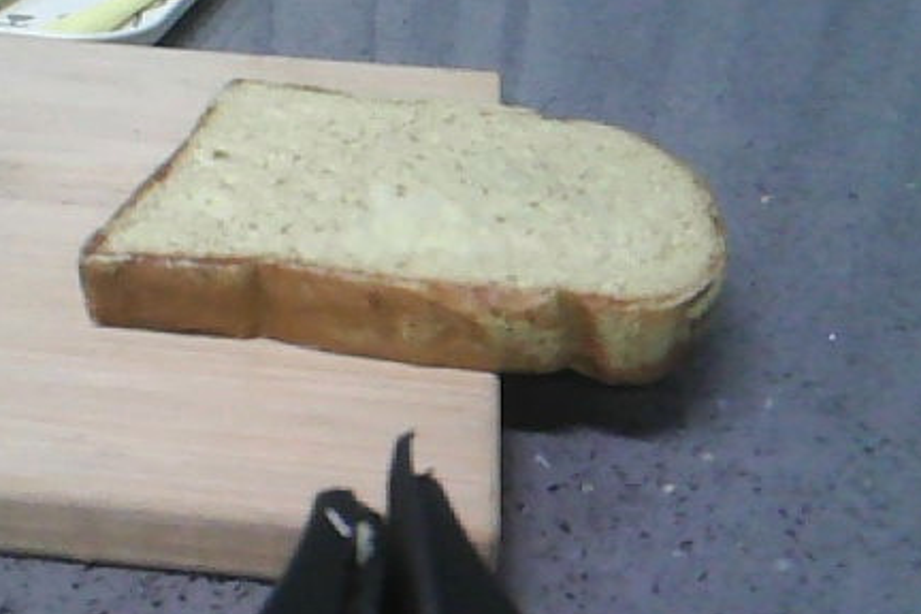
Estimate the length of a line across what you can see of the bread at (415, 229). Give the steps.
True size ≈ 14.1 cm
Edges: (127, 201), (726, 260)
Size in the image = √((726 - 127)² + (260 - 201)²) = 602 px
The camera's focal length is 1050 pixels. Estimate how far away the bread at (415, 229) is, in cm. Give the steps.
Distance from the camera = focal length · true size / size in the image = 1050 · 14.1 / 602 = 24.6 cm
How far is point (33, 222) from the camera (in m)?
0.28
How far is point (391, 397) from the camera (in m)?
0.22
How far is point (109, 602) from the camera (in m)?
0.19
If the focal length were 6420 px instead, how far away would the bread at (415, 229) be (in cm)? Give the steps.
Distance from the camera = focal length · true size / size in the image = 6420 · 14.1 / 602 = 150.4 cm
